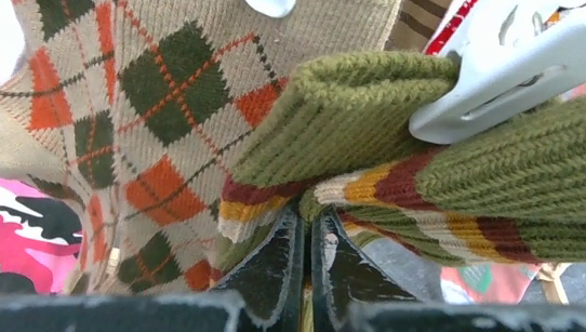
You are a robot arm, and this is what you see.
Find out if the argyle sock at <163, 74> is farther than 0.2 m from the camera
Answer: no
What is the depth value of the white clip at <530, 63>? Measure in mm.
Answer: 77 mm
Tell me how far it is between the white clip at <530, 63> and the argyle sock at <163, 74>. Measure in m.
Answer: 0.089 m
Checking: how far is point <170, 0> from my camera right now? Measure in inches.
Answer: 4.4 in
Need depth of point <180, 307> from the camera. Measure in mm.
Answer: 34 mm
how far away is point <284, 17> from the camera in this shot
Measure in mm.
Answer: 108 mm
